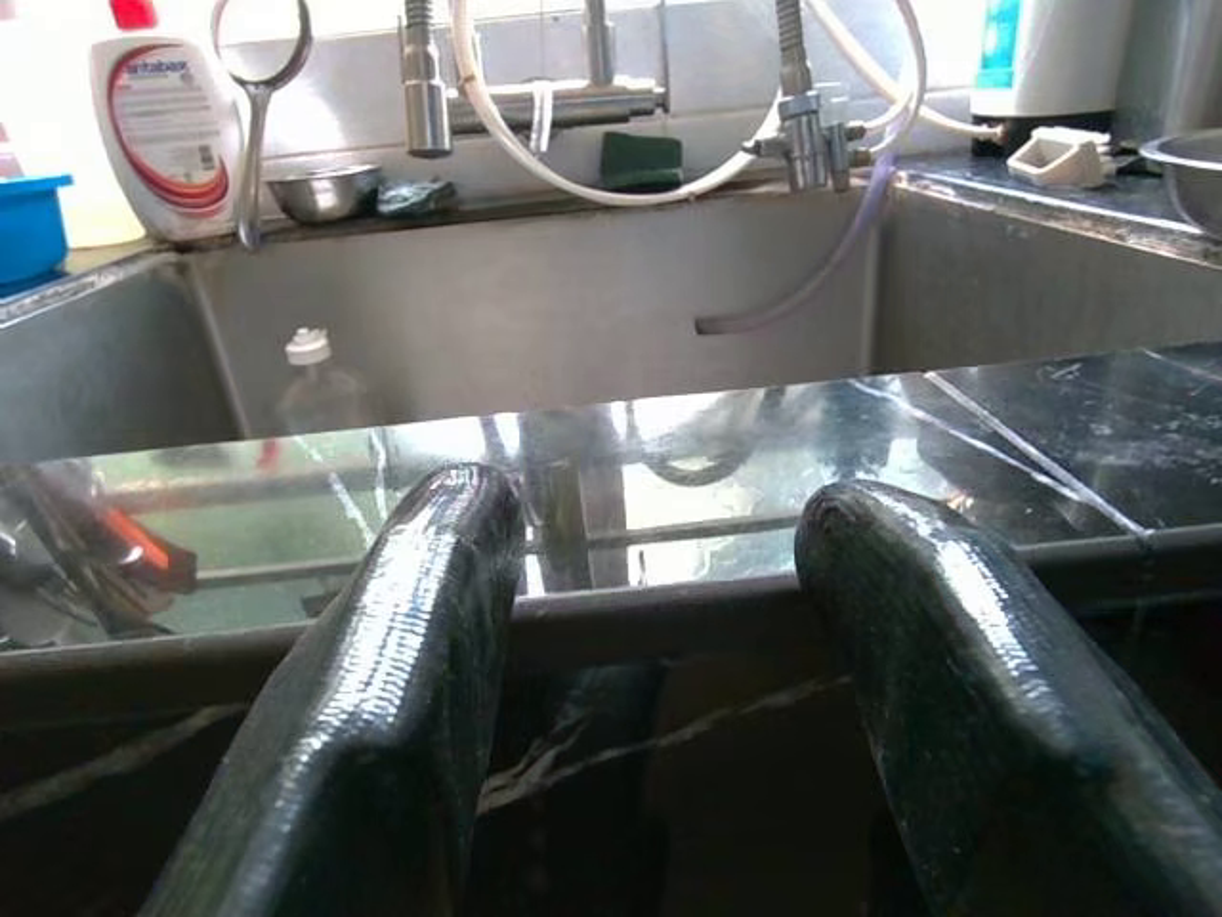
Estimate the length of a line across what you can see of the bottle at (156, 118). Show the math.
Physical size ≈ 9.2 cm
Edge pixels: (99, 127), (237, 107)
Apparent size = sqrt((237 - 99)^2 + (127 - 107)^2) = 139 px
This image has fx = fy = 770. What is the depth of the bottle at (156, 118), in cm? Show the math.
Depth = focal length * physical size / apparent size = 770 * 9.2 / 139 = 51.0 cm
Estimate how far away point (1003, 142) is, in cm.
52.3
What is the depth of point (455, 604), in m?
0.068
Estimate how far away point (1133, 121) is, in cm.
44.7
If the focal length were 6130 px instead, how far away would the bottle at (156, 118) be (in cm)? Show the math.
Depth = focal length * physical size / apparent size = 6130 * 9.2 / 139 = 405.7 cm
